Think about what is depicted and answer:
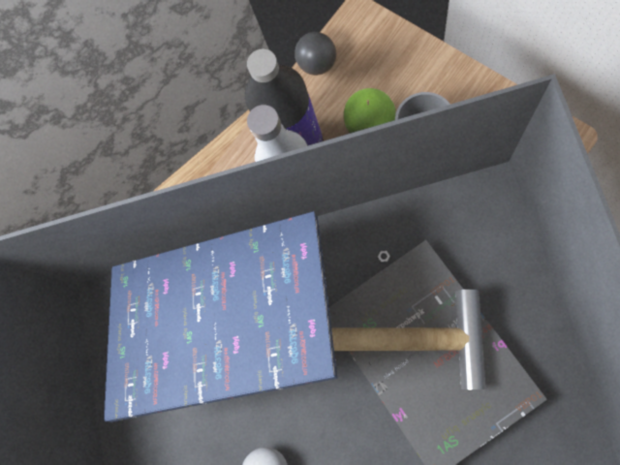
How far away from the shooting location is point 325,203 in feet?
2.34

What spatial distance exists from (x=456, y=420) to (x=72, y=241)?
46.7 cm

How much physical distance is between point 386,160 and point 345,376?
26.9cm

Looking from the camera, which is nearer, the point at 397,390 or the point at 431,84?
the point at 397,390

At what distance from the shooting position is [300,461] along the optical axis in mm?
686

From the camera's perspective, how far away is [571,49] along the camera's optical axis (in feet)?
2.73

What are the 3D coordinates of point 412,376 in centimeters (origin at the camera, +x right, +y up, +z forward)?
(11.9, -16.7, 66.4)

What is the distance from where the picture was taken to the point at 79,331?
0.75 metres

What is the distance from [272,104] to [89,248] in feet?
0.86

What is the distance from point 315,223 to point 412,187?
208 mm

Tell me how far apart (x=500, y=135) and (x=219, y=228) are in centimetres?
34.4

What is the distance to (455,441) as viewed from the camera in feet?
2.10

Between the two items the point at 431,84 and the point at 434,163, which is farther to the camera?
the point at 431,84

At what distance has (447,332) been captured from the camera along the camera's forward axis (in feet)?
2.10

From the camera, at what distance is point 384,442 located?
67.7 centimetres

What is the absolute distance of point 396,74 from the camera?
788 mm

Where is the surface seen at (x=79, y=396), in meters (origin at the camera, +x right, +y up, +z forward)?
(-0.281, -0.201, 0.711)

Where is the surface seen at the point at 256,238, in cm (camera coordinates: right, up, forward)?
(-5.5, -0.6, 59.6)

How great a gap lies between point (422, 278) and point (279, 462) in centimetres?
26.9

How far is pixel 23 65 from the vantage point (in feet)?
3.09
